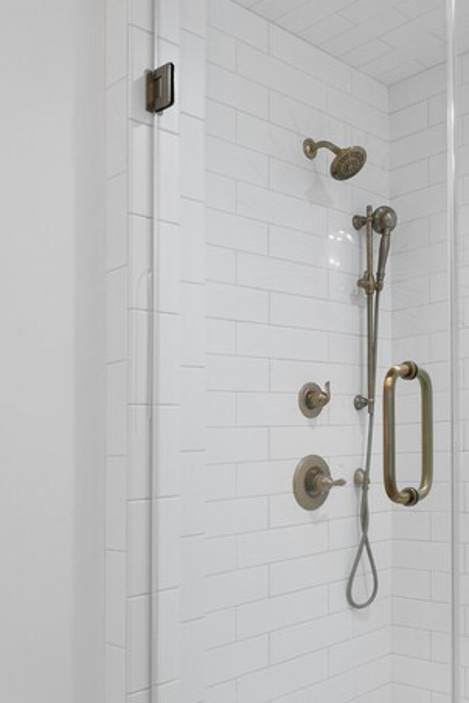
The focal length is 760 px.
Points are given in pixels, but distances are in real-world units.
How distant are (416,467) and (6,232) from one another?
2.94ft

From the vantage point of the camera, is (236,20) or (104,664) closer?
(104,664)

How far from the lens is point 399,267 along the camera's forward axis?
151cm

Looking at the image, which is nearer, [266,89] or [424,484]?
[424,484]

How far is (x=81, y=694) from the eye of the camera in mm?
1526

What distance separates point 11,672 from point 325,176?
122 cm

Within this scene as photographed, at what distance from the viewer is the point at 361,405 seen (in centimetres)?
157

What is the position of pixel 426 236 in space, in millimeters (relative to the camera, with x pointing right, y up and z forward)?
(352, 203, 1417)

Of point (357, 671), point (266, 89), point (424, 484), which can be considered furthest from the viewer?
point (266, 89)

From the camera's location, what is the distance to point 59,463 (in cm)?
157

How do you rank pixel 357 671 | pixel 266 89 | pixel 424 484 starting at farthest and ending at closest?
1. pixel 266 89
2. pixel 357 671
3. pixel 424 484

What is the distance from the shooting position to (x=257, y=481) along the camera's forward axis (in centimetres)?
171

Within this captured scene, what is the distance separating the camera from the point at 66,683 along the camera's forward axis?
1.51m

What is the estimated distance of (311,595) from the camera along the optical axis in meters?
1.67

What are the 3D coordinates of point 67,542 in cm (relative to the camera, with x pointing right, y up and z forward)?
(-34, -40, 156)

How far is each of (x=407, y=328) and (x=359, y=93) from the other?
539 mm

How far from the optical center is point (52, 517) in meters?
1.54

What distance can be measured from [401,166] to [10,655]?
121 cm

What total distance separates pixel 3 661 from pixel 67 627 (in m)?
0.15

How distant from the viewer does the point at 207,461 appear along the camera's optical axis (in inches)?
66.7

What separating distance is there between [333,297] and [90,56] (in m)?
0.71

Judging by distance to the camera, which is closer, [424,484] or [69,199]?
[424,484]

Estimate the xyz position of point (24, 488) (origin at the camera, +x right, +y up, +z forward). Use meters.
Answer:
(-0.41, -0.27, 1.51)
